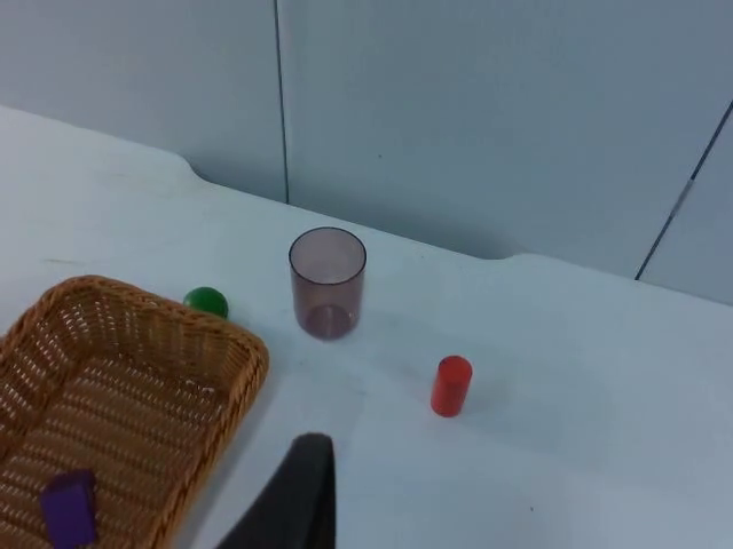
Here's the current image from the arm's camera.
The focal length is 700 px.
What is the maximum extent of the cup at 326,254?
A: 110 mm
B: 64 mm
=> A
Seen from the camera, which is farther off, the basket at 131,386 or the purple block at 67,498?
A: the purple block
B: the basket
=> B
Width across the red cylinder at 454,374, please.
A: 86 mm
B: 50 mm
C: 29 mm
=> C
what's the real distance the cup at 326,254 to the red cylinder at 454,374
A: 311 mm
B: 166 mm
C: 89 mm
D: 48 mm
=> B
